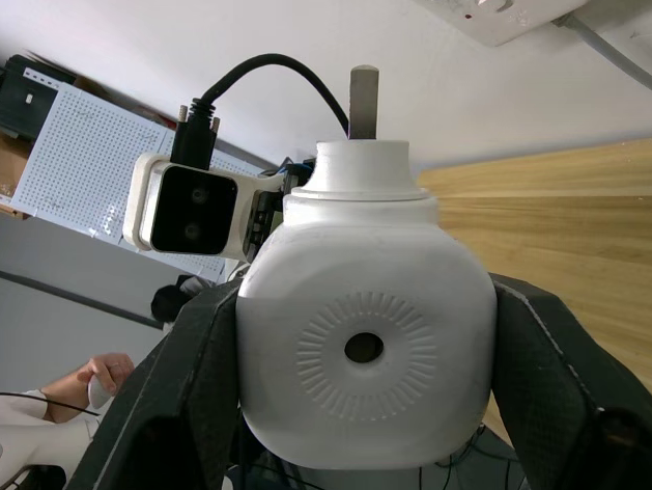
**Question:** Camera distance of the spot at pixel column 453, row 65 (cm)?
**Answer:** 37.2

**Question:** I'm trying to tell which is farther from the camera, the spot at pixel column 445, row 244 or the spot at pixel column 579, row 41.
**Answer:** spot at pixel column 579, row 41

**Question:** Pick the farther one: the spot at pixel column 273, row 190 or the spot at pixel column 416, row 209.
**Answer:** spot at pixel column 273, row 190

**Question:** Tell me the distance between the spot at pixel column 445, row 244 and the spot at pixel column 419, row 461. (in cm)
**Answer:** 4.8

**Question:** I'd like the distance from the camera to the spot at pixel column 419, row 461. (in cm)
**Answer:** 8.8

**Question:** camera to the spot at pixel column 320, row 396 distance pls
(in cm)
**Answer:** 8.6

